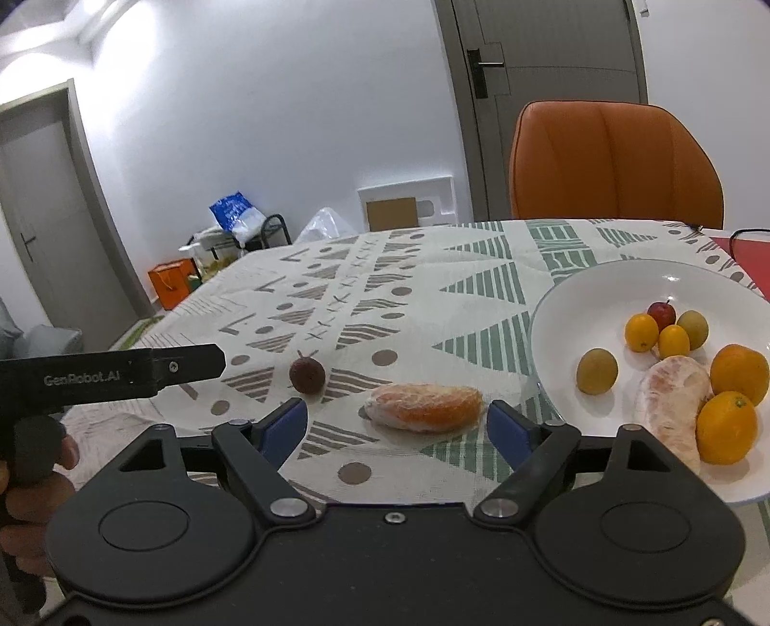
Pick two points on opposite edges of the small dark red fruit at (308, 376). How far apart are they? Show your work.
Real size: about 2.7 cm
Edge pixels: (290, 367), (324, 384)
Size in pixels = sqrt((324 - 290)^2 + (384 - 367)^2) = 38 px
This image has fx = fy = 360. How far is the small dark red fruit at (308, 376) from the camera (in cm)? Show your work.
Depth = focal length * real size / size in pixels = 360 * 2.7 / 38 = 25.6 cm
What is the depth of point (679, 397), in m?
0.144
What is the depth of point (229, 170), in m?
1.755
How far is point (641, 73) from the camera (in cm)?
101.6
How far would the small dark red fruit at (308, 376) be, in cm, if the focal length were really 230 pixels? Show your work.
Depth = focal length * real size / size in pixels = 230 * 2.7 / 38 = 16.3 cm
